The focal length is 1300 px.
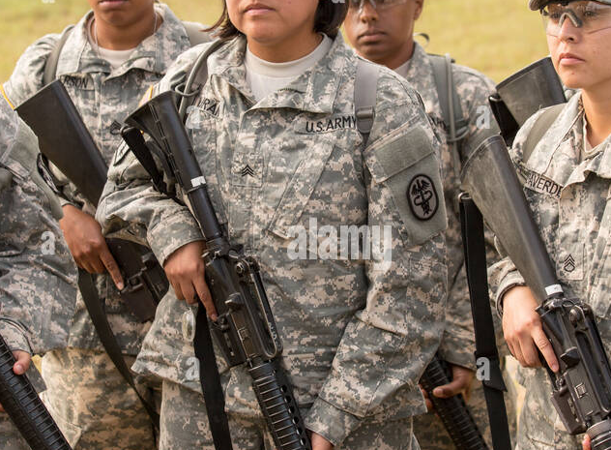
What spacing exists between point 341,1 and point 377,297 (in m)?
0.93

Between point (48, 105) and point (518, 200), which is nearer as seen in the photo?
point (518, 200)

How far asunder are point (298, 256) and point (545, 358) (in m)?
0.82

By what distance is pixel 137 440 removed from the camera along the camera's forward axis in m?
4.76

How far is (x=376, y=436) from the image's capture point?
12.7ft

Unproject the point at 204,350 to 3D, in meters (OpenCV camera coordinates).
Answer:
(-0.30, 0.37, 3.83)

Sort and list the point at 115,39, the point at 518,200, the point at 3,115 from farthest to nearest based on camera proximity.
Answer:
the point at 115,39
the point at 3,115
the point at 518,200

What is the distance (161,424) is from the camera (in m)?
4.04

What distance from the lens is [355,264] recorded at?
383 centimetres

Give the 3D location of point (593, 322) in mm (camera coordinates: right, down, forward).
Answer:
(745, 253, 3348)

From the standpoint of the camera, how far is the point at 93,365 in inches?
187

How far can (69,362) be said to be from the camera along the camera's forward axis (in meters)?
4.84

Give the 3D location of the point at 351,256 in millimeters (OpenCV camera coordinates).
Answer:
(135, 94, 3818)

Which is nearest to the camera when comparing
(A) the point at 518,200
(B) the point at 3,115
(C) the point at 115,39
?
(A) the point at 518,200

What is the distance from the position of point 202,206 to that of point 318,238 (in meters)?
0.35

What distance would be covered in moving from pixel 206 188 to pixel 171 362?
1.79 feet

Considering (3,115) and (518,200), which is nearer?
(518,200)

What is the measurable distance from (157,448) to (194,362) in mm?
1011

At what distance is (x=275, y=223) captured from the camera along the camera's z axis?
3811 millimetres

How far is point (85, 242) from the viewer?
15.4 ft

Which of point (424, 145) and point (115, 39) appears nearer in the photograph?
point (424, 145)

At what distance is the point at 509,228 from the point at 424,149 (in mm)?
441

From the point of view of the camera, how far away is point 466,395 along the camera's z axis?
4921 millimetres
